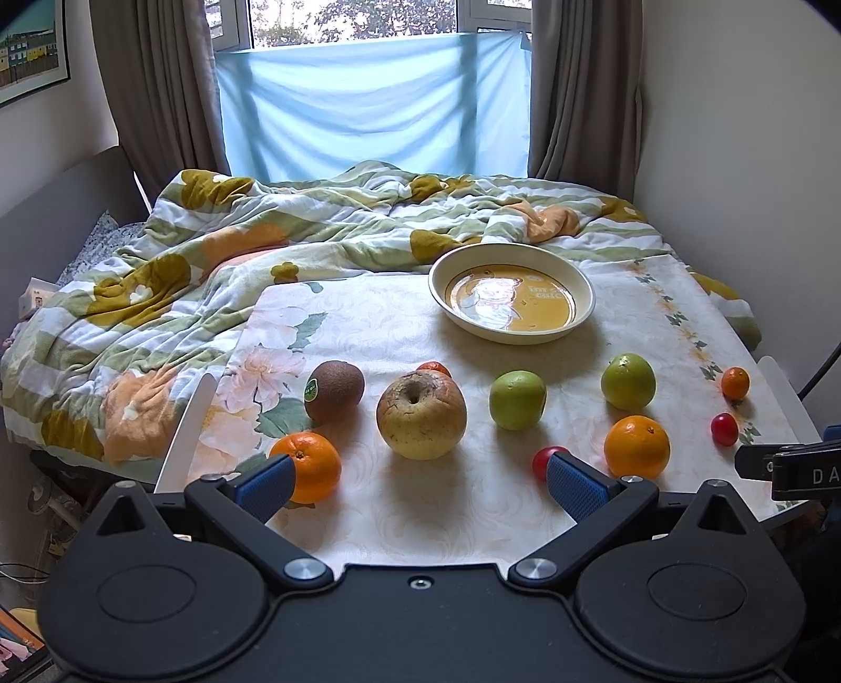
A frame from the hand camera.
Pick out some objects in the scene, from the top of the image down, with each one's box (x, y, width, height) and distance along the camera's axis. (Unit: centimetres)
grey curtain: [529, 0, 114, 200]; 118.0 cm
light blue cloth: [216, 32, 315, 150]; 131.9 cm
green fruit: [601, 354, 55, 57]; 31.6 cm
brown kiwi: [304, 360, 61, 64]; 32.6 cm
orange fruit: [721, 367, 29, 33]; 32.6 cm
green fruit: [489, 370, 58, 60]; 30.5 cm
red cherry tomato: [711, 413, 28, 34]; 29.2 cm
orange fruit: [604, 415, 66, 64]; 26.5 cm
orange fruit: [270, 432, 72, 72]; 27.1 cm
red cherry tomato: [531, 446, 40, 36]; 29.0 cm

